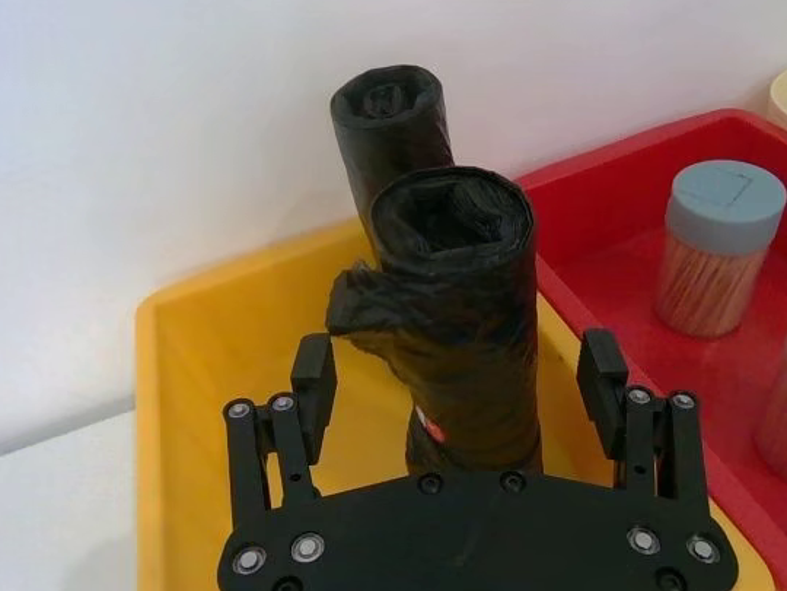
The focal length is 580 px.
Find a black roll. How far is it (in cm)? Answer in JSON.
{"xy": [445, 310], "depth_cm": 13.5}
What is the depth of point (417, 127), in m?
0.195
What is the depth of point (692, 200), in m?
0.270
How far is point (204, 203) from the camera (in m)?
0.280
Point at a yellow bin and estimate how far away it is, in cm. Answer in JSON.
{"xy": [217, 336], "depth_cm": 31.1}
